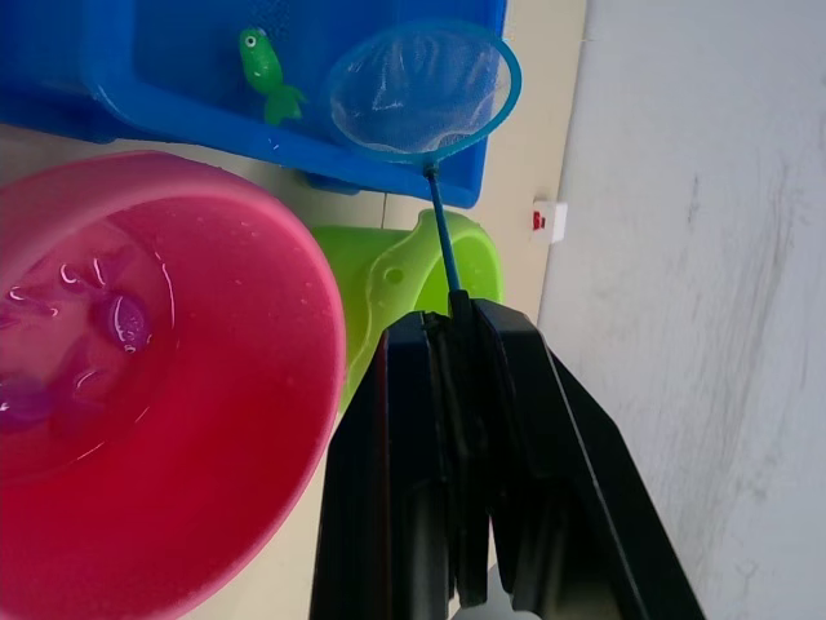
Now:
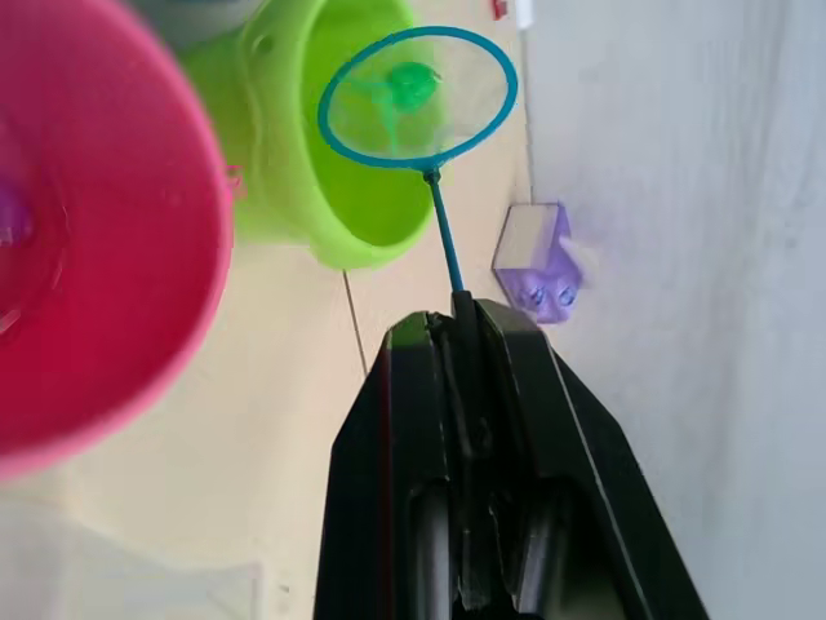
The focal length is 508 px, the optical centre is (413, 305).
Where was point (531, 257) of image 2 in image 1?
hidden
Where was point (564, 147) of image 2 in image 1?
[565, 345]
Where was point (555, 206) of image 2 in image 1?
hidden
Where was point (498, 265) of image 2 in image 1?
hidden
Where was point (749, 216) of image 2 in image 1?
[724, 457]
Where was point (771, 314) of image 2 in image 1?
[733, 560]
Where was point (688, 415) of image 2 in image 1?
out of view
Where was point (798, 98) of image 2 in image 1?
[778, 364]
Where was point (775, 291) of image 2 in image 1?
[740, 537]
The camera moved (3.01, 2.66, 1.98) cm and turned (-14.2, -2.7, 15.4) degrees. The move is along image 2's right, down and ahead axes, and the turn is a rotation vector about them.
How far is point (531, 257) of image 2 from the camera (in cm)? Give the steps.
In image 1: hidden, so can't triangulate
Depth: about 55.7 cm
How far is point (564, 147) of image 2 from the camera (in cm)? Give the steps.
In image 1: (565, 345)
Lens distortion: small
Without the rotation = (565, 345) rotated by (14.2, 2.7, -15.4) degrees = (583, 172)
Shift in y = 172 - 147 = 25 px
Pixels from centre = 172 - 305 = -133 px
Depth = (focal length * move down - pixels from centre * move ahead) / shift = (508 * 2.66 - (-133) * 1.98) / 25 = (1351.28 - (-263.34)) / 25 = 1614.62 / 25 = 64.6 cm
